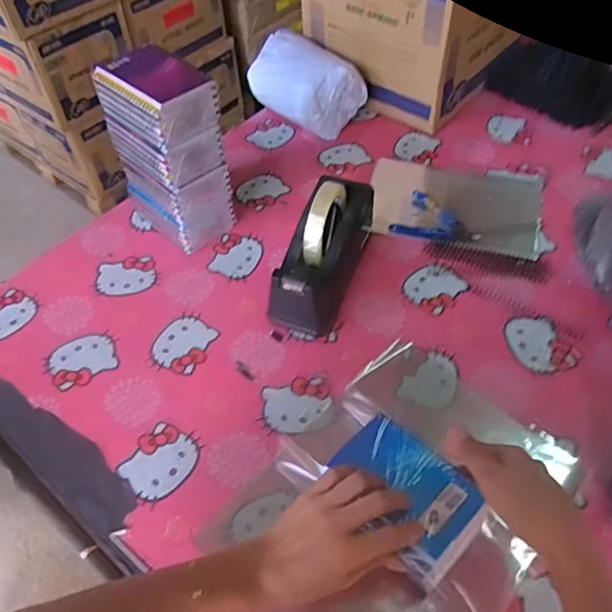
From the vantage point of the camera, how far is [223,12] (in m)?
2.236

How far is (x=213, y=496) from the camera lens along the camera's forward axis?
57.6cm

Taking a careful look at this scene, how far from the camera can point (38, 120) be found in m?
2.073

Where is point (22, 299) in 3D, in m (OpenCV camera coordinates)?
(-0.390, -0.010, 0.760)

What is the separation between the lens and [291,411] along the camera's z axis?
2.076 feet

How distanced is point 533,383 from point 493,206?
0.314m

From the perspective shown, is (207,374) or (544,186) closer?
(207,374)

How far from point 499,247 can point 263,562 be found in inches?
21.19

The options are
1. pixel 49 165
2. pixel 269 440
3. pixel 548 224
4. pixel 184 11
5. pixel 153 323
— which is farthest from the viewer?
pixel 49 165

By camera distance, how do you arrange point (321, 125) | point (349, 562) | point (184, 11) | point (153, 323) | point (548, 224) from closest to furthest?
point (349, 562) < point (153, 323) < point (548, 224) < point (321, 125) < point (184, 11)

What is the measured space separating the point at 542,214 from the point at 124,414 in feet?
2.148

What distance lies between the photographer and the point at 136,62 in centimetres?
68.9

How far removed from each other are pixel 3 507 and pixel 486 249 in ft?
4.686

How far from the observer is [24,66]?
180.4cm

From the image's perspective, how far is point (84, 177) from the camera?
2078 mm

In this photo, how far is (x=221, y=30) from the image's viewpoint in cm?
224.7

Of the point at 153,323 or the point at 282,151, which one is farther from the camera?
the point at 282,151

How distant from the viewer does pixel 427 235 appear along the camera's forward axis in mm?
802

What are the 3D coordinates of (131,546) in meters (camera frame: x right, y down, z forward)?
(-0.172, 0.238, 0.546)

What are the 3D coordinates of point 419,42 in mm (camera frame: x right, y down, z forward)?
(180, -417, 874)

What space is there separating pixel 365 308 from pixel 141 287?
31.2cm

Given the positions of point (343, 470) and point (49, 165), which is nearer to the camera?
point (343, 470)

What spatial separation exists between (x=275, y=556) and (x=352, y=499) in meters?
0.078
